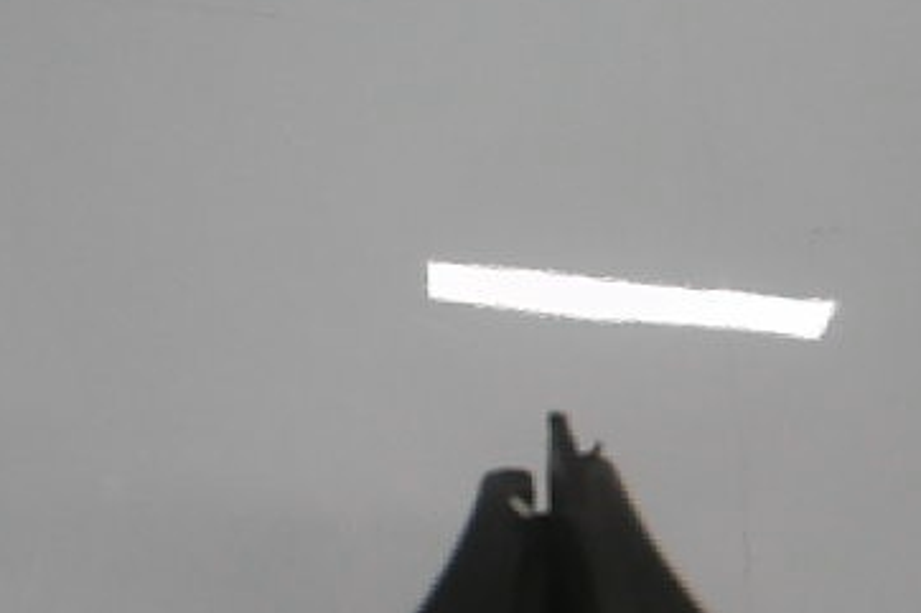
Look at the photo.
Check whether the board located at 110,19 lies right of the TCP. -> no
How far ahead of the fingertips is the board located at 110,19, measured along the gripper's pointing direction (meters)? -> 0.282 meters
